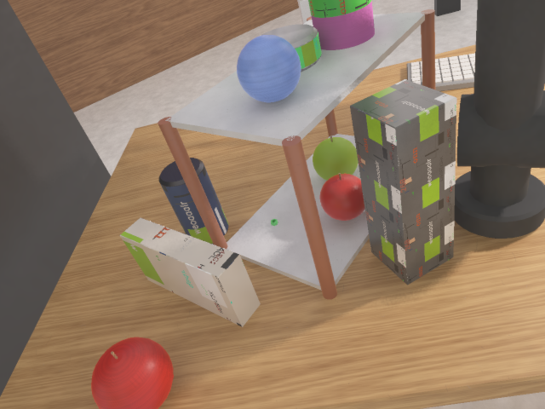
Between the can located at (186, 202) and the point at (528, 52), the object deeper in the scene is the can located at (186, 202).
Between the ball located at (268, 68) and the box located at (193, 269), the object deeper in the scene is the box.
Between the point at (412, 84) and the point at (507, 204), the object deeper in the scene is the point at (507, 204).
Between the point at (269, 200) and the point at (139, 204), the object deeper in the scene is the point at (139, 204).
